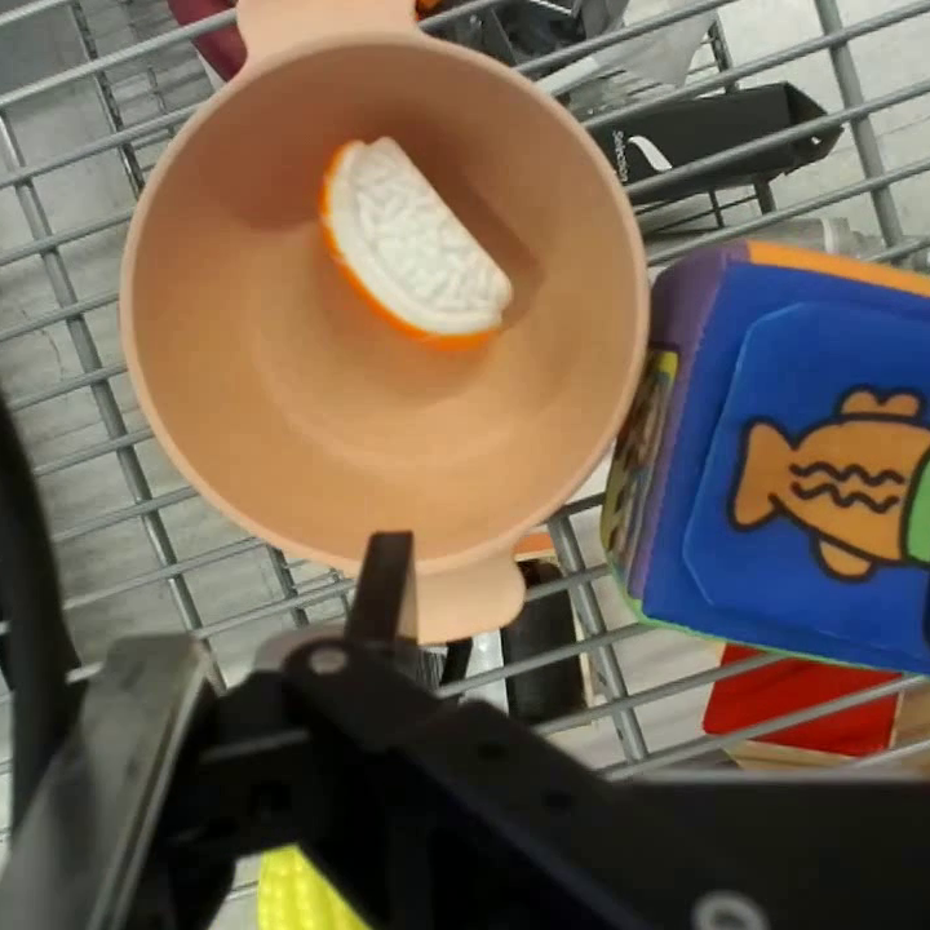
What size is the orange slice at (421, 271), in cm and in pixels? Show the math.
True size ~ 5.5 cm
Opposite edges: (332, 163), (480, 341)
Size in the image = sqrt((480 - 332)**2 + (341 - 163)**2) = 231 px
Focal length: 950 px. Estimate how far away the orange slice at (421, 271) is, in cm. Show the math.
Distance from the camera = focal length * true size / size in the image = 950 * 5.5 / 231 = 22.6 cm
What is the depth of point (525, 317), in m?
0.262
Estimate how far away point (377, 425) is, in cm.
26.4
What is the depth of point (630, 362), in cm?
21.7
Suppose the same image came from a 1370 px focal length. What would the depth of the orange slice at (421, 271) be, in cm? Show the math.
Distance from the camera = focal length * true size / size in the image = 1370 * 5.5 / 231 = 32.6 cm
